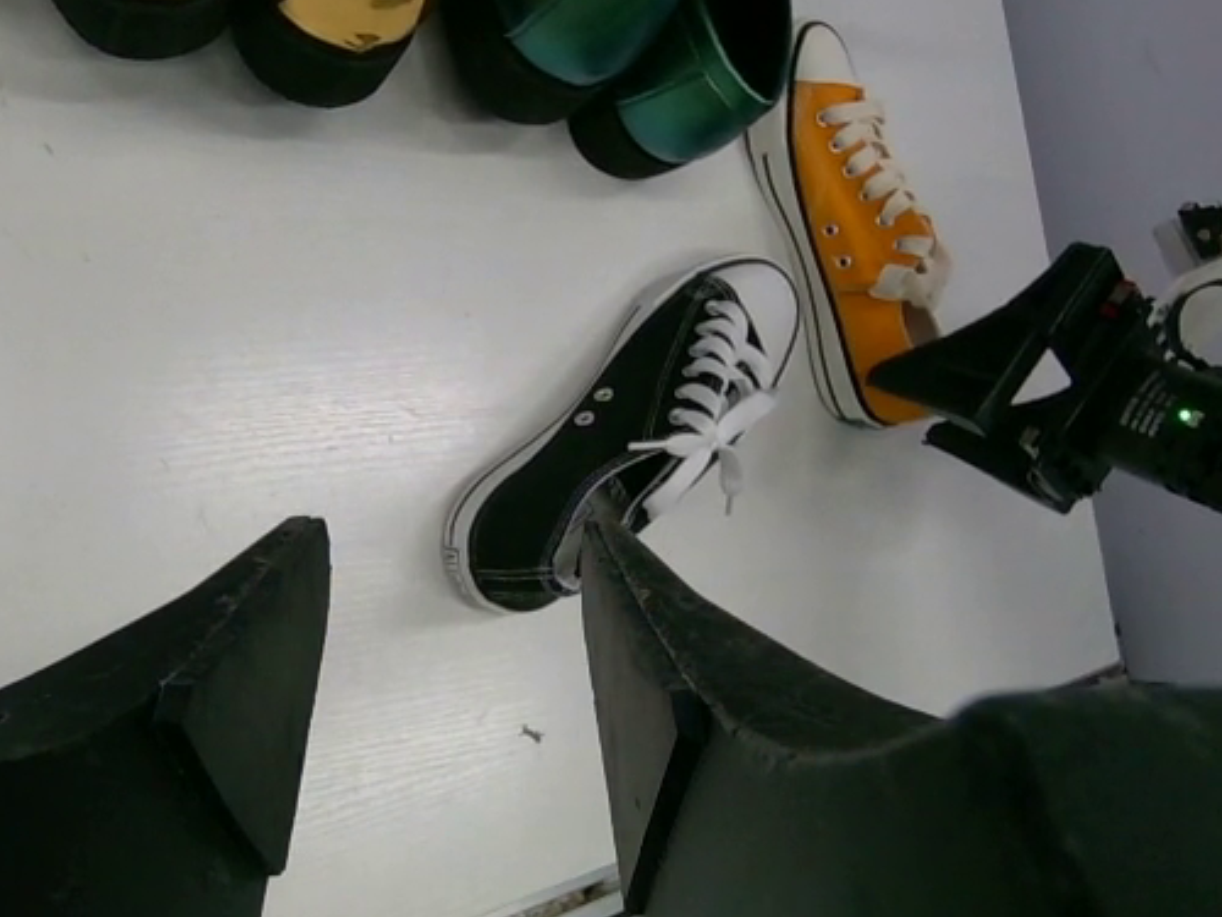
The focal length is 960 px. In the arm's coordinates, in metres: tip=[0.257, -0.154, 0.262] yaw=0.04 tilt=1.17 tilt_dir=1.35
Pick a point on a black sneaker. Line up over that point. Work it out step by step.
Black sneaker: at (692, 368)
Where the gripper would land: (135, 590)
Offset right in the picture ≈ 0.229 m
Offset up in the picture ≈ 0.103 m
Picture right, in the arm's axes = (cos(yaw), sin(yaw)) = (cos(0.04), sin(0.04)) = (0.999, 0.040)
Picture up, in the arm's axes = (-sin(yaw), cos(yaw)) = (-0.040, 0.999)
Move = offset right × picture right + offset up × picture up = 0.229 × (0.999, 0.040) + 0.103 × (-0.040, 0.999) = (0.225, 0.112) m
Goal = tip + move = (0.257, -0.154) + (0.225, 0.112) = (0.482, -0.042) m
Length of the move = √(0.225² + 0.112²) = 0.251 m
Lined up to begin with (within 0.02 m)? 0.251 ≥ 0.02, so no
